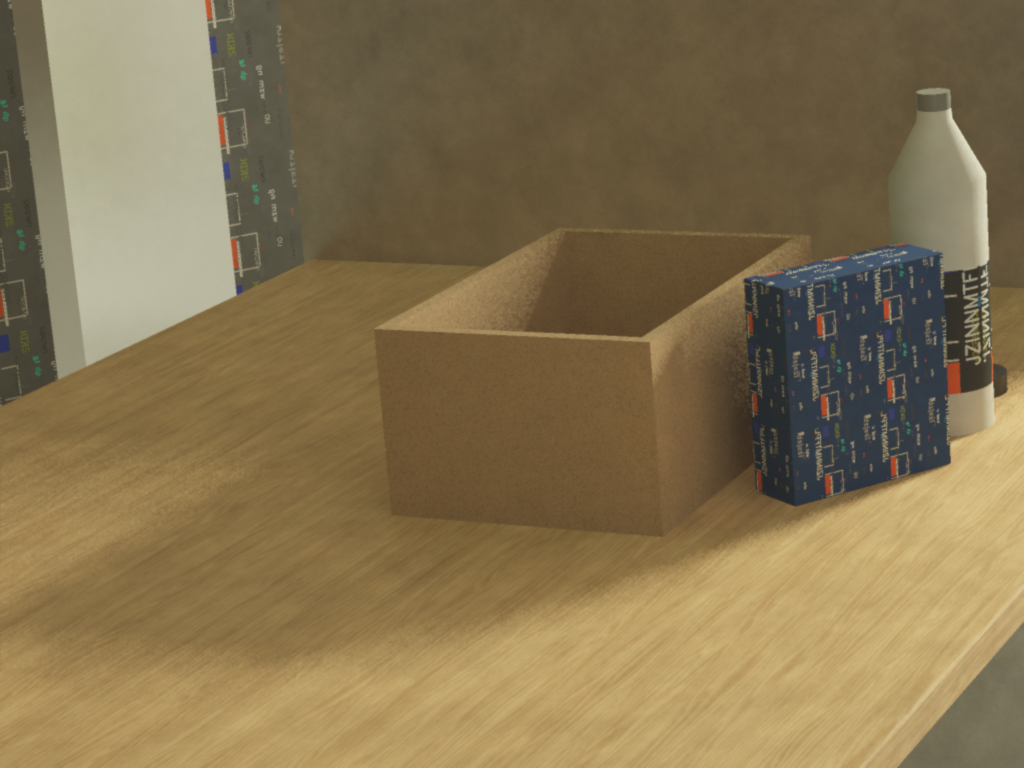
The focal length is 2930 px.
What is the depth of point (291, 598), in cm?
238.8
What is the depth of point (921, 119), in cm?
262.8
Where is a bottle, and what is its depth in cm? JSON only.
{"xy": [957, 230], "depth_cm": 262.1}
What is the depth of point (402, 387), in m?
2.536
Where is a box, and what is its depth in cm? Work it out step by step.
Location: (847, 372)
Edges: (842, 256), (856, 489)
Size in pixels = sqrt((856 - 842)^2 + (489 - 256)^2) = 233 px
Physical size ≈ 20.2 cm
Depth = focal length * physical size / size in pixels = 2930 * 20.2 / 233 = 254.0 cm
